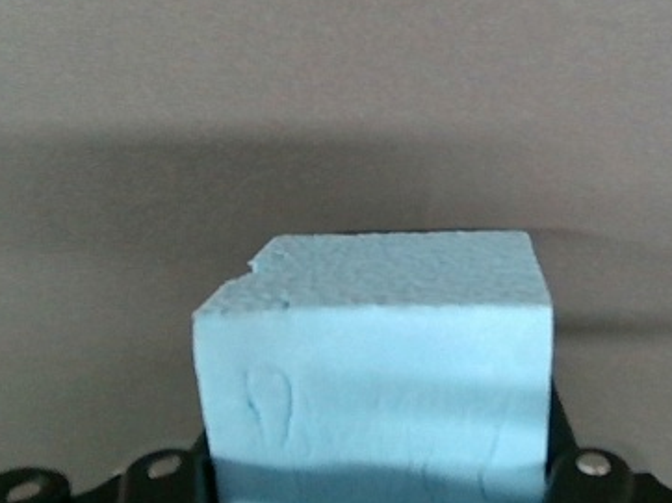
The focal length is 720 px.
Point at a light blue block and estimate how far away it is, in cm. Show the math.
Position in the image: (374, 368)
Opposite edges: (205, 415), (546, 415)
Size in the image = 546 - 205 = 341 px
Physical size ≈ 5.3 cm
Depth = focal length * physical size / size in the image = 720 * 5.3 / 341 = 11.2 cm
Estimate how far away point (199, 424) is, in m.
0.199
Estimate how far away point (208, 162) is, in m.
0.185
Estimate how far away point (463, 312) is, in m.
0.109
